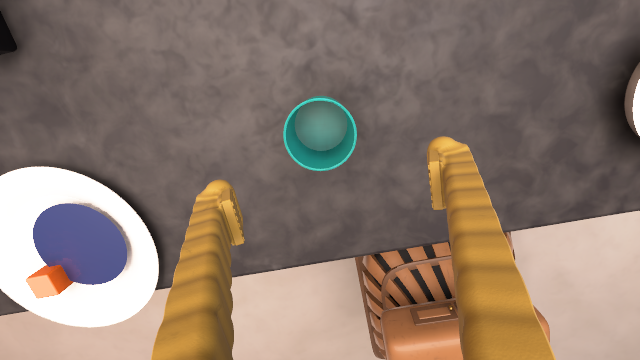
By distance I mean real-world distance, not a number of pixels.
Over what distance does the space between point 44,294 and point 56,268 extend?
0.140 feet

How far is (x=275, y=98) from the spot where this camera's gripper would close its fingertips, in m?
0.245

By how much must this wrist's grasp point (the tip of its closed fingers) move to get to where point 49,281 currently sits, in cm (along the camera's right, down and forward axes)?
(-43.6, 15.8, 25.6)

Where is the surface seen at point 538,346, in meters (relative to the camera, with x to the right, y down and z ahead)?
(0.047, 0.036, 0.067)

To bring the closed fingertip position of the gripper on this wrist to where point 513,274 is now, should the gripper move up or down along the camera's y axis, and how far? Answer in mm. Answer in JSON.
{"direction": "down", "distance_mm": 24}

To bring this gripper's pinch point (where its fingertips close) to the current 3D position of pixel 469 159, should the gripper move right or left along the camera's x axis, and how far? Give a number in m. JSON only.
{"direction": "right", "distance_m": 0.081}

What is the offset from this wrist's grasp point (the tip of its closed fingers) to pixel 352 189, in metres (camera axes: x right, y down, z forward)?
(0.042, 0.012, 0.245)

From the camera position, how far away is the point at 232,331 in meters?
0.120

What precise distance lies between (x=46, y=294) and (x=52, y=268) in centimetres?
4.1

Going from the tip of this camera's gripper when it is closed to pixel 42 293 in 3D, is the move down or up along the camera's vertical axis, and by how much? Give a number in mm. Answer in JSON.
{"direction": "down", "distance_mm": 179}

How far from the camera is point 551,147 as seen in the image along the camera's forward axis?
0.453 meters

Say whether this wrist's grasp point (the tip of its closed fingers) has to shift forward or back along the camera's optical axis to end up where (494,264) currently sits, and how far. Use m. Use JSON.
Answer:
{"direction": "back", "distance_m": 0.139}

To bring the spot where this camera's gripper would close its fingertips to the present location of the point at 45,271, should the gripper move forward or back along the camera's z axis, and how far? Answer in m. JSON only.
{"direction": "forward", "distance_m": 0.266}

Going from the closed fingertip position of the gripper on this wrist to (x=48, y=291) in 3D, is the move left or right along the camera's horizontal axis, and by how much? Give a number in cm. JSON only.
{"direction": "left", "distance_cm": 44.3}

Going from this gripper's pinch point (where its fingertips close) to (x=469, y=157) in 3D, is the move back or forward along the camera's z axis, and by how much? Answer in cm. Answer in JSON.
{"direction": "back", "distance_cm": 4.8}

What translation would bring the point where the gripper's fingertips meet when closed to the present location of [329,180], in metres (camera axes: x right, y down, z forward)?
(0.006, -0.002, 0.241)

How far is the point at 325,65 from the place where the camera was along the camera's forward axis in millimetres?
422

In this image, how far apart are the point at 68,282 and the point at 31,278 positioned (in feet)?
0.158

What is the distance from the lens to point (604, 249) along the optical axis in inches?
54.88

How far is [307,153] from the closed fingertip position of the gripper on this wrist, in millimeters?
194
